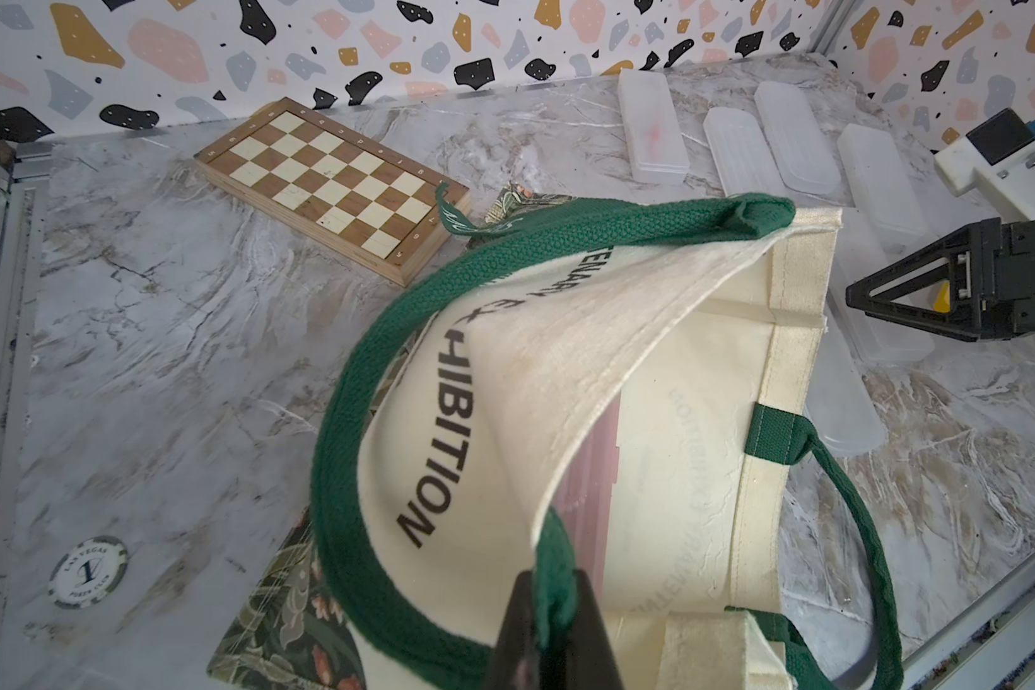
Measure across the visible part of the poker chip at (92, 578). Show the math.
Actual span ≈ 3.9 cm
Edges: (71, 550), (106, 596)
Apparent span = √((106 - 71)² + (596 - 550)²) = 58 px
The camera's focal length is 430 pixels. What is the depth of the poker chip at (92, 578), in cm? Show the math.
Depth = focal length × actual span / apparent span = 430 × 3.9 / 58 = 28.9 cm
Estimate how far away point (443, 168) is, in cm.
49.5
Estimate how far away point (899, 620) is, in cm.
33.9
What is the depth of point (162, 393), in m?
0.332
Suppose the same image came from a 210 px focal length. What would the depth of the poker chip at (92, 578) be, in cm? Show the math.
Depth = focal length × actual span / apparent span = 210 × 3.9 / 58 = 14.1 cm
